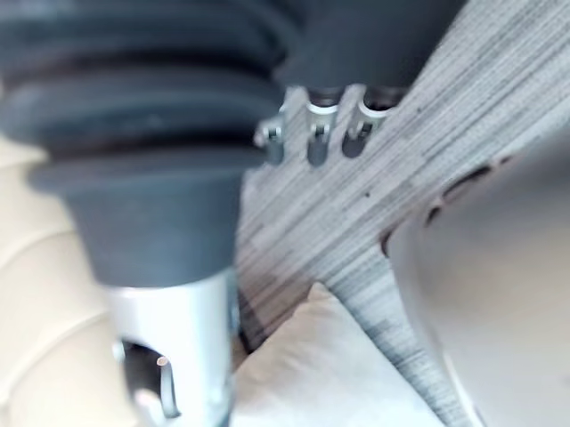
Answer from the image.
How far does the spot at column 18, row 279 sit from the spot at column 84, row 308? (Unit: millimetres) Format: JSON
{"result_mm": 143}

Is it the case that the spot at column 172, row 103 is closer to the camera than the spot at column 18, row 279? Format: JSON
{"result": true}

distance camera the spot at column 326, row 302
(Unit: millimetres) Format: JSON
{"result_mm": 541}

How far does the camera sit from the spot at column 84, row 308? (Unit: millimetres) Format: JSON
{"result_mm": 459}

